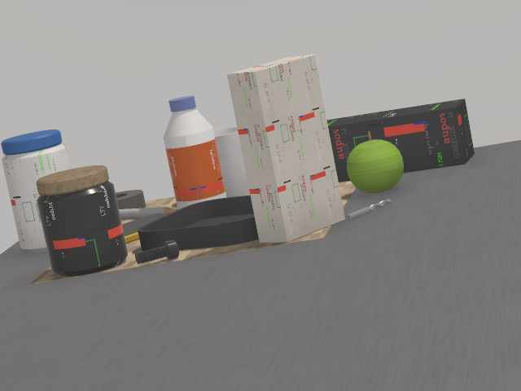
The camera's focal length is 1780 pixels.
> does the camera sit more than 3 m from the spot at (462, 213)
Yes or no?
No
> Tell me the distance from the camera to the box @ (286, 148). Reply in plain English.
1.75 m from the camera.
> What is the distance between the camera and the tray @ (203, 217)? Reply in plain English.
I'd say 1.96 m.
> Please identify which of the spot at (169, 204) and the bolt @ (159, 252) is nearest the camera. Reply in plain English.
The bolt @ (159, 252) is nearer.
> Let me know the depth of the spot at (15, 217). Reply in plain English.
The depth is 1.98 m.
